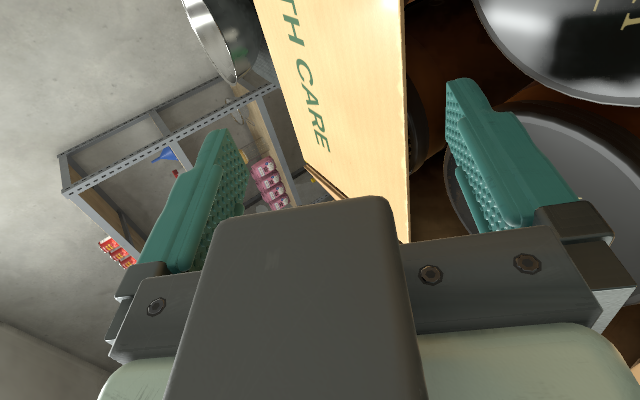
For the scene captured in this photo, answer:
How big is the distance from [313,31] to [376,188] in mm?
117

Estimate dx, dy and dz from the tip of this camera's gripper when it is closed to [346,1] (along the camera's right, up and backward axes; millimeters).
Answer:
(5, 67, -13)

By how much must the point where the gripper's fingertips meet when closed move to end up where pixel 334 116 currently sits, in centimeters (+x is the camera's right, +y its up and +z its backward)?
(0.3, 3.1, -9.5)

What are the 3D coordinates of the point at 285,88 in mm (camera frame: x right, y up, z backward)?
(-31, 99, -301)

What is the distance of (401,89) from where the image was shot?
6.70 inches

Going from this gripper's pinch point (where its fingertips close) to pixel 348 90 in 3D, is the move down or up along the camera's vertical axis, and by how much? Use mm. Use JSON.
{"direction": "up", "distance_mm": 38}

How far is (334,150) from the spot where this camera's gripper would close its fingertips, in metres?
0.131

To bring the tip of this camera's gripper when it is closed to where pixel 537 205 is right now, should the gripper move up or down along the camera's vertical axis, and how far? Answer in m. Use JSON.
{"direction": "down", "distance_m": 0.032}

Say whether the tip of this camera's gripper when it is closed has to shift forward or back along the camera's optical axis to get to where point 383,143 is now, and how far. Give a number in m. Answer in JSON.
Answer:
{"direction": "forward", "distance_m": 0.058}

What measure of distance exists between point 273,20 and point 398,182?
0.486 ft

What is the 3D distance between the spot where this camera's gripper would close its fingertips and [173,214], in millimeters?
78

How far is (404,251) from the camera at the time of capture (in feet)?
0.238

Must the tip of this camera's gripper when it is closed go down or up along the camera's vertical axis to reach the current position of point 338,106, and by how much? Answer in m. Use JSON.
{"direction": "up", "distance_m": 0.034}

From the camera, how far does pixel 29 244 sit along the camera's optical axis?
76.44 inches

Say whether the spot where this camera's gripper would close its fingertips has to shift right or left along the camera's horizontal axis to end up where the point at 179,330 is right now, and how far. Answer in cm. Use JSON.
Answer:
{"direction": "left", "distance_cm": 3.8}

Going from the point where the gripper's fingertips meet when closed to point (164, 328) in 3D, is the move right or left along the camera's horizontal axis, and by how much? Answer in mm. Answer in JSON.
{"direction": "left", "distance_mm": 41}

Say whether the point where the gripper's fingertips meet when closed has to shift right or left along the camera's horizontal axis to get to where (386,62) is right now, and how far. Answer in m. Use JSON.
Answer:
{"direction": "right", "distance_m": 0.025}

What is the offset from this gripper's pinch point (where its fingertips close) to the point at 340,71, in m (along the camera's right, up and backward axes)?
(0.005, 0.048, -0.054)

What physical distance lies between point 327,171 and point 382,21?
183mm

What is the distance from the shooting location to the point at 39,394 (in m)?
2.012
